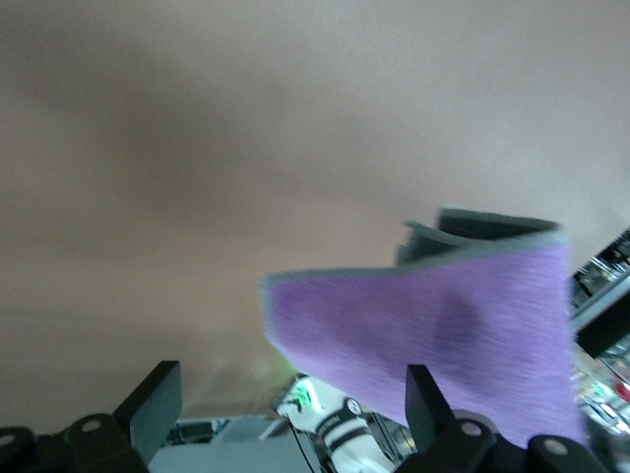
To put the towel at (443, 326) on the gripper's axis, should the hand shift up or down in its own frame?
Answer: Up
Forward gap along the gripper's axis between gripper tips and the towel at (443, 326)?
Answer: 1.8 cm
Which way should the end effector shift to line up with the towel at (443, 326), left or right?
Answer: Right
